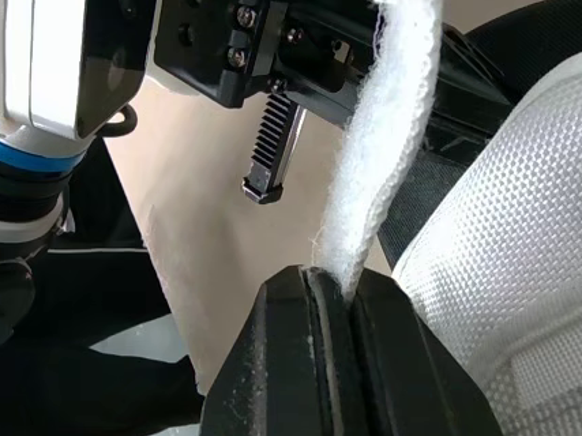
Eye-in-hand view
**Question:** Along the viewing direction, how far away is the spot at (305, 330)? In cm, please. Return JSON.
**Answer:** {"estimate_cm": 6.8}

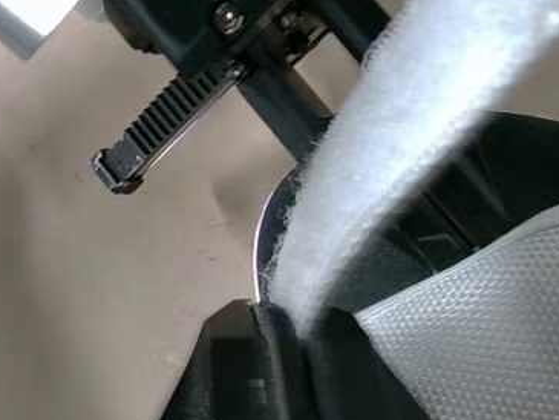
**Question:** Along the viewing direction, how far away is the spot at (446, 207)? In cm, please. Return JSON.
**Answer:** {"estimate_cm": 11.4}

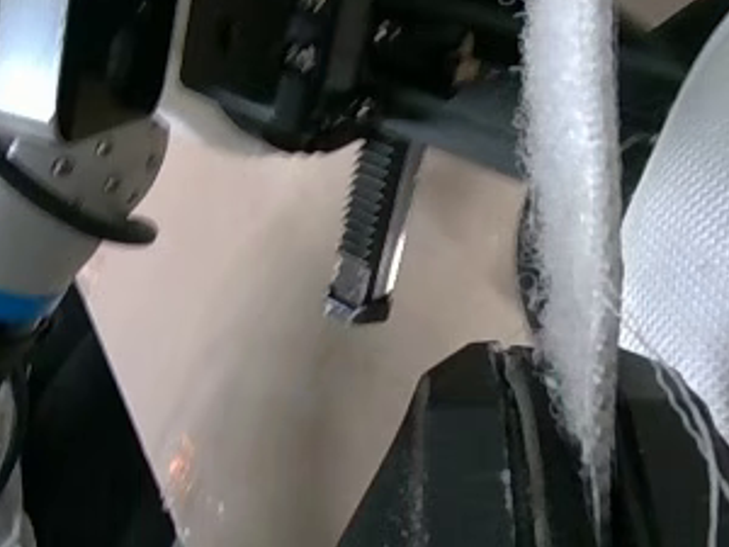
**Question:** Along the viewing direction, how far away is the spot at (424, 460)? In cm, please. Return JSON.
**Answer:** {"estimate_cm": 6.5}

